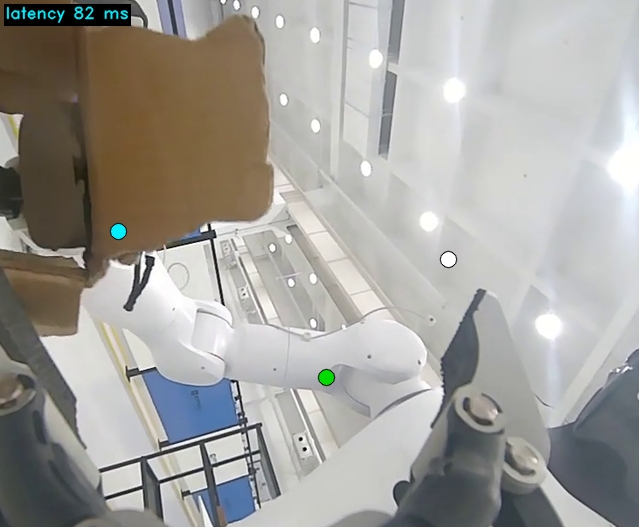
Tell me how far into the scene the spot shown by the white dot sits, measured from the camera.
Around 5.49 meters.
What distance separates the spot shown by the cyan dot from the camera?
Around 0.11 meters.
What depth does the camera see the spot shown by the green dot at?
Around 0.59 meters.
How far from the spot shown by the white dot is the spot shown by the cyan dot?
Around 5.63 meters.
